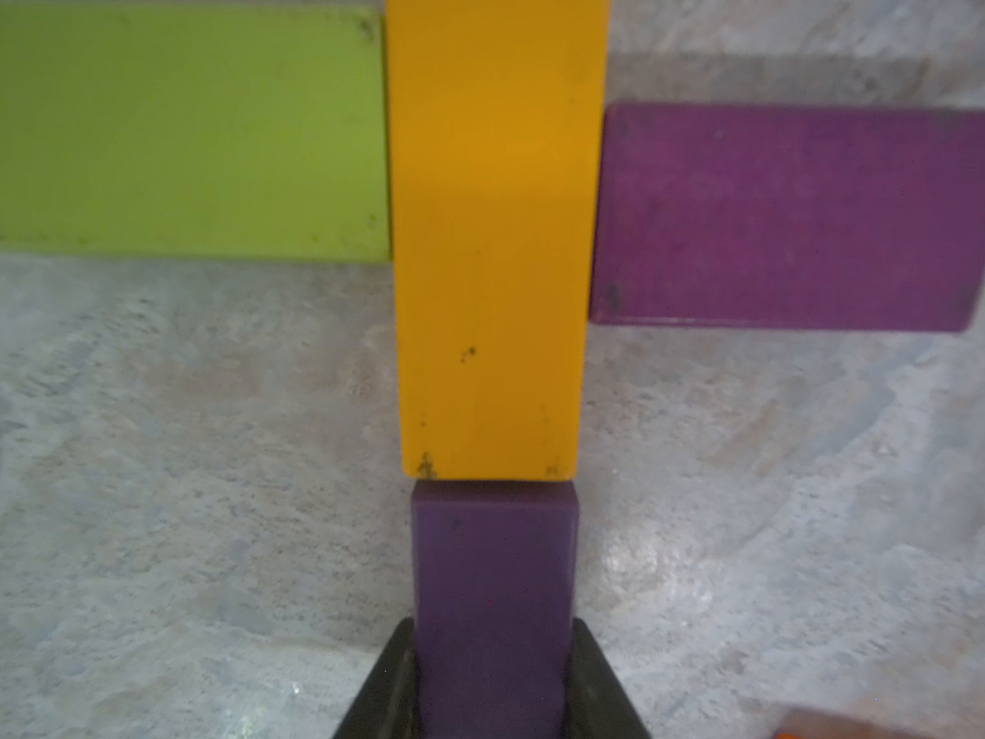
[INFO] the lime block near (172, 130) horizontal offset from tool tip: Left by 4.4 cm
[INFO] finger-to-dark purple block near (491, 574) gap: 3.1 cm
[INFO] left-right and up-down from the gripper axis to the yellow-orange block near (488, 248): Left by 0.2 cm / up by 7.8 cm
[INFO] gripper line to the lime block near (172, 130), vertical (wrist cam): Up by 9.2 cm
